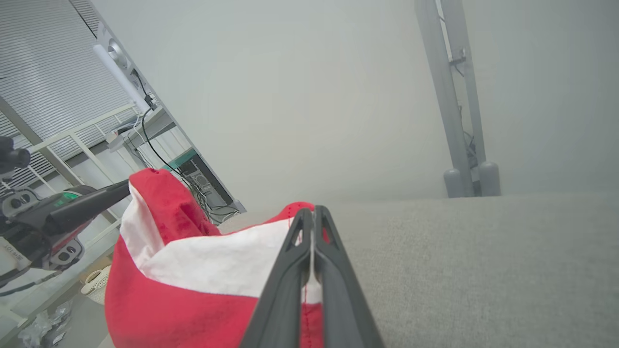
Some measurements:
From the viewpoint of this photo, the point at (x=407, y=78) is 507 millimetres away.
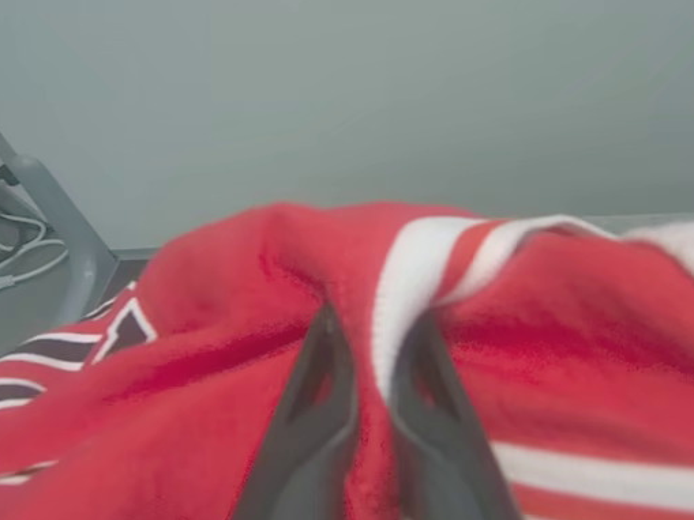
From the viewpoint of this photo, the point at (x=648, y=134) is 593 millimetres away.
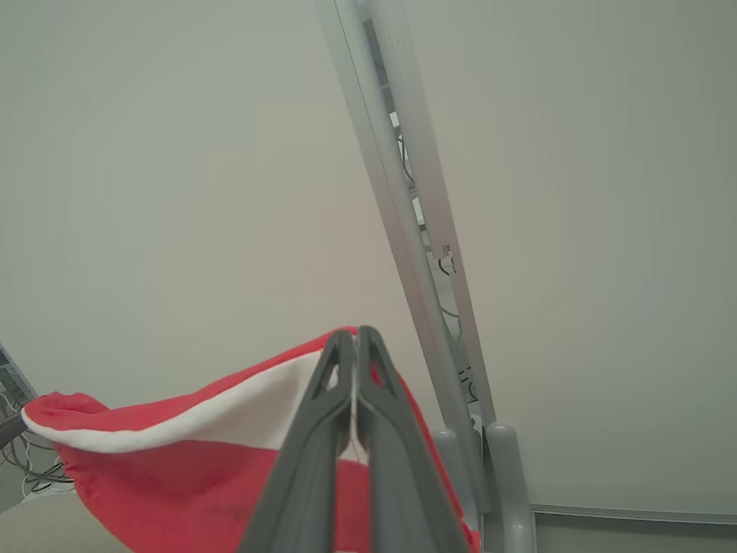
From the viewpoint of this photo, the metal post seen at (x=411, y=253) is 418 millimetres away.
